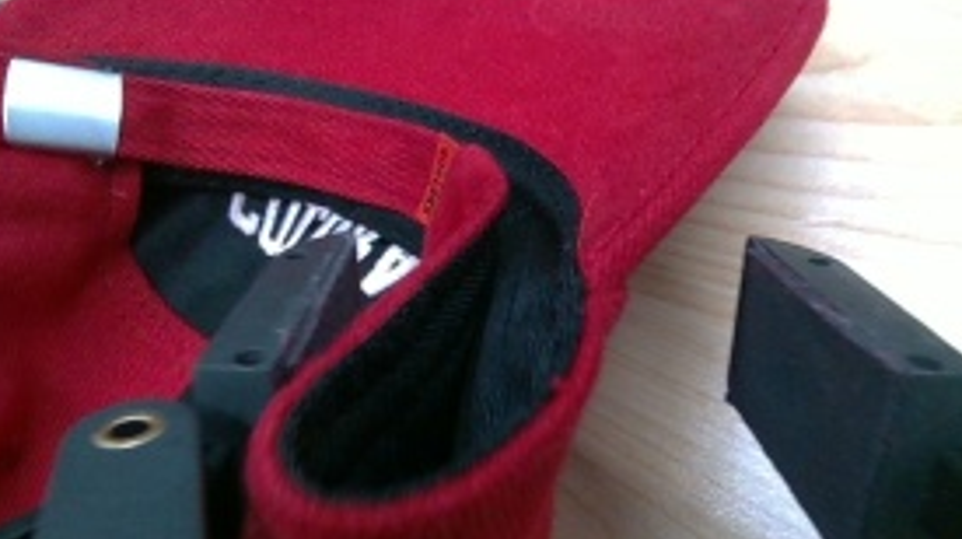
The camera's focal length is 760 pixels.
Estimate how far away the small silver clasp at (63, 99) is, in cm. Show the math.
Physical size: about 1.7 cm
Edge pixels: (56, 147), (68, 67)
Size in the image = sqrt((68 - 56)^2 + (147 - 67)^2) = 81 px
Depth = focal length * physical size / size in the image = 760 * 1.7 / 81 = 16.0 cm
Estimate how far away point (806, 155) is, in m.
0.166
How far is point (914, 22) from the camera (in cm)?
18.0
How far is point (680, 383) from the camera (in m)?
0.146
